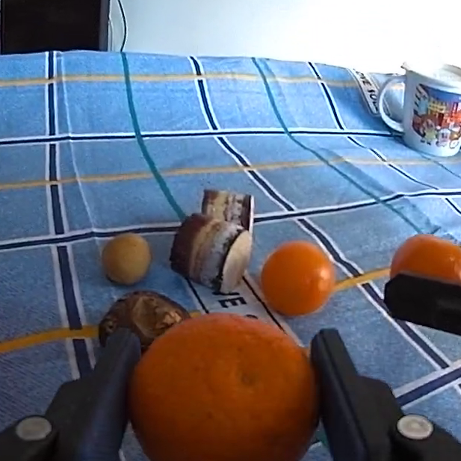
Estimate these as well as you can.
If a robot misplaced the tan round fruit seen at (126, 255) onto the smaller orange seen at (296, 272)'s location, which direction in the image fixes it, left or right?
Left
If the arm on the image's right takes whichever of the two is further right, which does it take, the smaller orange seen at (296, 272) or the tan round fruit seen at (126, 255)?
The smaller orange
